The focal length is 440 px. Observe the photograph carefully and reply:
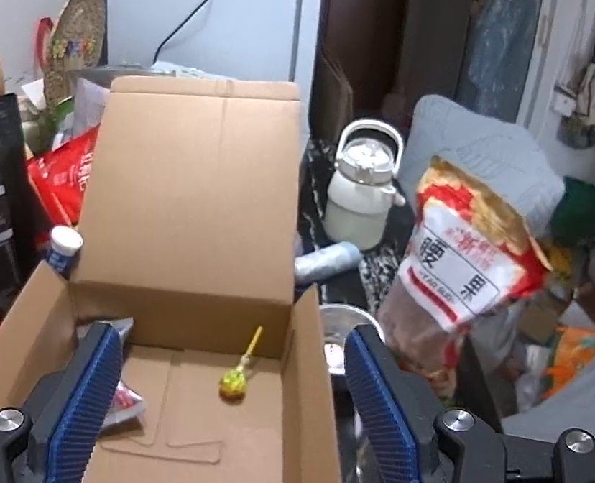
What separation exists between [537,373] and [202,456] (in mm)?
1304

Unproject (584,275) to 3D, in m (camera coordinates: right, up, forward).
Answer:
(1.314, -0.172, 1.704)

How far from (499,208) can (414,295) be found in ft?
0.383

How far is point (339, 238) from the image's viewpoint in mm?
675

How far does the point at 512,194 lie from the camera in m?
0.629

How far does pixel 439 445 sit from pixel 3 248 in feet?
1.459

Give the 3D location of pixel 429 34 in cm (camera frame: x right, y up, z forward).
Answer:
(111.3, 162.7, 318.8)

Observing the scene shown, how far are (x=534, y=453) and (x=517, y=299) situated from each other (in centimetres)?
31.4

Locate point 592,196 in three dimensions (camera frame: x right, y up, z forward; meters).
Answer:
(1.453, 0.187, 1.807)

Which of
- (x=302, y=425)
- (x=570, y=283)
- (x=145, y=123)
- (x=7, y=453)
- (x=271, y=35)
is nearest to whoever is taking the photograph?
(x=7, y=453)

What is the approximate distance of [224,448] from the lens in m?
0.380

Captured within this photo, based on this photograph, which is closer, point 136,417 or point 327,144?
point 136,417

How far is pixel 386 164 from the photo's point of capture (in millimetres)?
625

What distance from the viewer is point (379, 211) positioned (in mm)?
645

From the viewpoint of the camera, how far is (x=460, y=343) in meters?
0.416

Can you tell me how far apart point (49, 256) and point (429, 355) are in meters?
0.387

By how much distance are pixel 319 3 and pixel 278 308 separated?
777 millimetres

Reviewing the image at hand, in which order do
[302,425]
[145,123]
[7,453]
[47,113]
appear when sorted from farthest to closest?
1. [47,113]
2. [145,123]
3. [302,425]
4. [7,453]

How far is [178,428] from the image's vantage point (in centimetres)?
38.8

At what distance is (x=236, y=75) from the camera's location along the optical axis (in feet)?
3.260

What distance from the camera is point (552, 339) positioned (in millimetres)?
1331

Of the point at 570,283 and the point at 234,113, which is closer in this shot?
the point at 234,113

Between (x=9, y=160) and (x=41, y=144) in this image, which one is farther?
(x=41, y=144)
